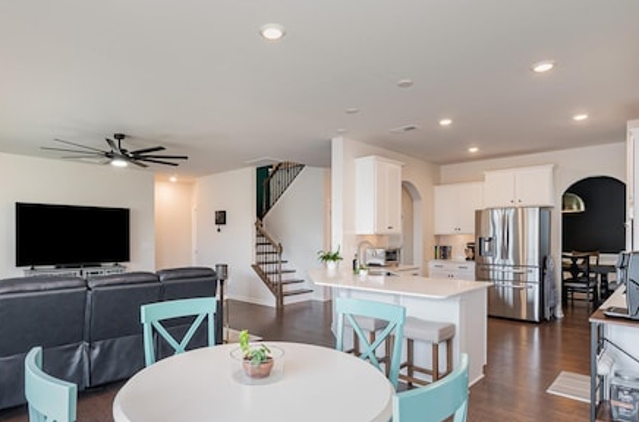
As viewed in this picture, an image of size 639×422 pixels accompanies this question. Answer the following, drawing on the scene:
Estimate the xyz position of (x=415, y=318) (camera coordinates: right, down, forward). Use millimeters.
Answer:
(855, 994, 3611)

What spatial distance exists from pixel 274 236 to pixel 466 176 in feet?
13.5

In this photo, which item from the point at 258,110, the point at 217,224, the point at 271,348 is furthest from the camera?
the point at 217,224

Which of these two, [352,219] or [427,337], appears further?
[352,219]

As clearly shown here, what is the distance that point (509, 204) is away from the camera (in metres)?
6.59

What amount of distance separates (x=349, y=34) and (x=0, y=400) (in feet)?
11.6

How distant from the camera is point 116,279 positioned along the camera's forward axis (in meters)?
3.19

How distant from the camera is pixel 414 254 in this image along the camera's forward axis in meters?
7.48

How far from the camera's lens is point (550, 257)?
21.3 feet

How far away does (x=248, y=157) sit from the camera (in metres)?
6.90

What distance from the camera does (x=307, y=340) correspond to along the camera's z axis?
4.85 m

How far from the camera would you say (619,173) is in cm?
634

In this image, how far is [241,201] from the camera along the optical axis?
819 cm

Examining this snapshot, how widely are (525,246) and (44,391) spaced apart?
21.5 ft

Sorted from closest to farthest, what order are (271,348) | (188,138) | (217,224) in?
(271,348) < (188,138) < (217,224)

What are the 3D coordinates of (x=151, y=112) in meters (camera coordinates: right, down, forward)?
(-1.85, -1.07, 4.23)

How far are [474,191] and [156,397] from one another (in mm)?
6793

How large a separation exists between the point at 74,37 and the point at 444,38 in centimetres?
249

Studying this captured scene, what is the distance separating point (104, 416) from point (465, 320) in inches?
120

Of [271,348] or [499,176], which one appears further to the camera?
[499,176]

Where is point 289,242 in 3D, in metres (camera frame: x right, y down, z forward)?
(-0.70, 0.71, 8.52)

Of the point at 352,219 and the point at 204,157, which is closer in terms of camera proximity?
the point at 352,219

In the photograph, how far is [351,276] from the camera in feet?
14.3
